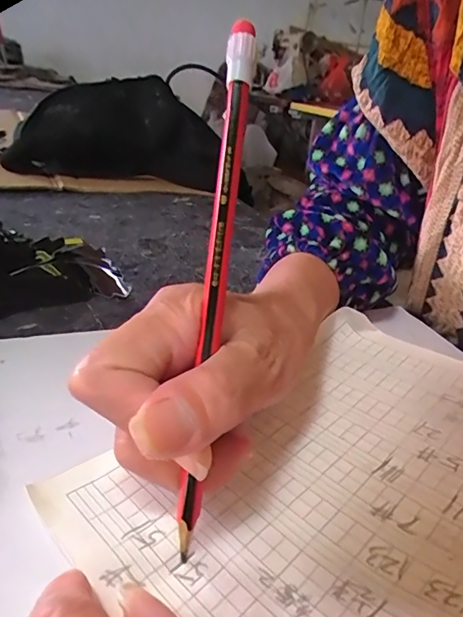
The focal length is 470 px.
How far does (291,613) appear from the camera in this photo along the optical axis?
13.9 centimetres

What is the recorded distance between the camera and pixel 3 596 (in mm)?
139

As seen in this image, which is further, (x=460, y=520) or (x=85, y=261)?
(x=85, y=261)

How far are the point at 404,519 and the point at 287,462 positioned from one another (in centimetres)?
4.7

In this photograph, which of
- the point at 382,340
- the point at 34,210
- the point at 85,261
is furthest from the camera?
the point at 34,210

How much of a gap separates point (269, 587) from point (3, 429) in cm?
12.2

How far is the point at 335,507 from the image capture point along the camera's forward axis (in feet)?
0.570

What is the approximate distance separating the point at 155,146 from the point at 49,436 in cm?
50.2

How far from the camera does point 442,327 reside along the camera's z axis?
328mm

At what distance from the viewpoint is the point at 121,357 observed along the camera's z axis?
0.142 meters

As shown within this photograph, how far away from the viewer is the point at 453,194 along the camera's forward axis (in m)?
0.273

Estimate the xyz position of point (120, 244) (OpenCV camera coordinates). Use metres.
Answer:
(-0.094, -0.054, 0.401)

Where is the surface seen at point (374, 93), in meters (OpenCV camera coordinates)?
(0.089, -0.133, 0.294)

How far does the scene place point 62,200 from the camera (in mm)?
495

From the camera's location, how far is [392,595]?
143mm

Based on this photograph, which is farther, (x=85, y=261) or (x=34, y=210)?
(x=34, y=210)

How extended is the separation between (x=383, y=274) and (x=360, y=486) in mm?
155

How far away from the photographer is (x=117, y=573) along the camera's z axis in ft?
0.477

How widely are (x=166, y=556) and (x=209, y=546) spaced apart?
1.4 cm

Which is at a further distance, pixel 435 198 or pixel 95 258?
pixel 95 258

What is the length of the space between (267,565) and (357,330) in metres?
0.160

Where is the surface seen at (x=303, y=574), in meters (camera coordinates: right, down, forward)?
(0.023, 0.084, 0.150)

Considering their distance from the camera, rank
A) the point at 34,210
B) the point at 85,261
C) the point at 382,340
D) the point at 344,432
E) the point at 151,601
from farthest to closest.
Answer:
the point at 34,210 → the point at 85,261 → the point at 382,340 → the point at 344,432 → the point at 151,601
